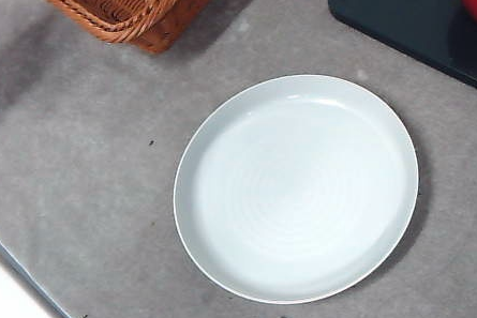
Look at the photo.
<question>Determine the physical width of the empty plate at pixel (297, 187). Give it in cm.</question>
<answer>18 centimeters or so.</answer>
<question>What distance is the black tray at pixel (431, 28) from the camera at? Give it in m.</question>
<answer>Around 0.39 meters.</answer>
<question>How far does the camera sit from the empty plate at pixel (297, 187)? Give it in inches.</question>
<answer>Roughly 15 inches from the viewpoint.</answer>
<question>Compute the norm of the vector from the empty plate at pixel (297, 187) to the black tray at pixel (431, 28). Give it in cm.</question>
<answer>Best guess: 17 centimeters.</answer>
